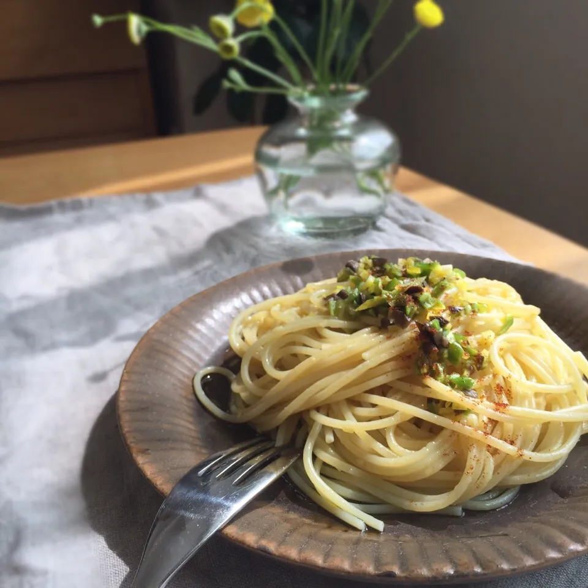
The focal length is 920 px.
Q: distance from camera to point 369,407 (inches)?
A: It's roughly 17.9 inches from the lens.
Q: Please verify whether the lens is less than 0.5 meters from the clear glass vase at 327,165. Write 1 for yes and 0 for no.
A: 0
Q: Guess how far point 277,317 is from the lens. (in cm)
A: Approximately 49.5 centimeters.
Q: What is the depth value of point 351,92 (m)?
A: That's 0.617 meters.
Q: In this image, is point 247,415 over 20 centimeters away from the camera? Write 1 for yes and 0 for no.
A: 1
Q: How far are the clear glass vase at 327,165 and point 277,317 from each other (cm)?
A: 16.7 centimeters or so.
